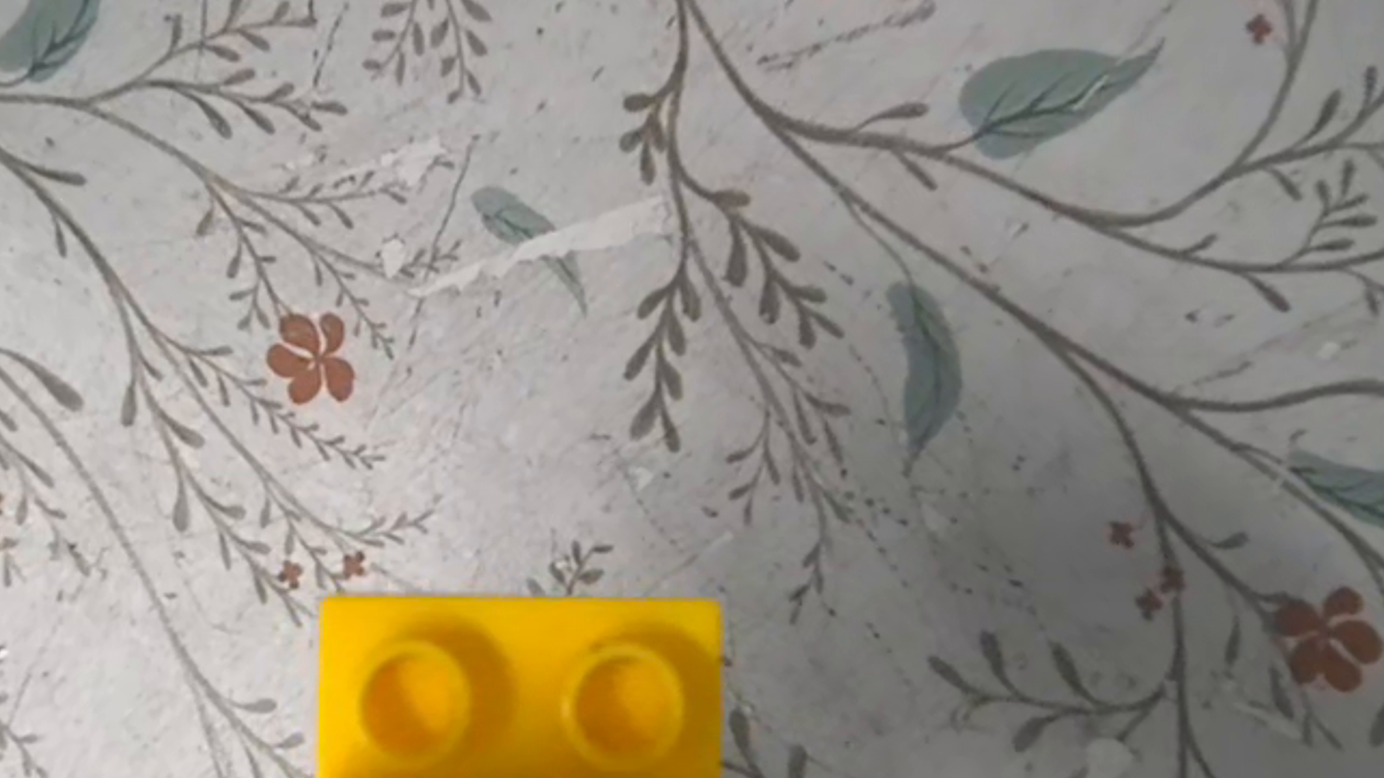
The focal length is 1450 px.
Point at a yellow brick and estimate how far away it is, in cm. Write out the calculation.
Location: (479, 703)
Edge pixels: (317, 702), (721, 702)
Span in the image = 721 - 317 = 404 px
Physical span ≈ 2.9 cm
Distance from the camera = focal length * physical span / span in the image = 1450 * 2.9 / 404 = 10.4 cm
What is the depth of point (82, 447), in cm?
23.0
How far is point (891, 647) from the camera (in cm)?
22.7
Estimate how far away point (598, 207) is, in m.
0.23
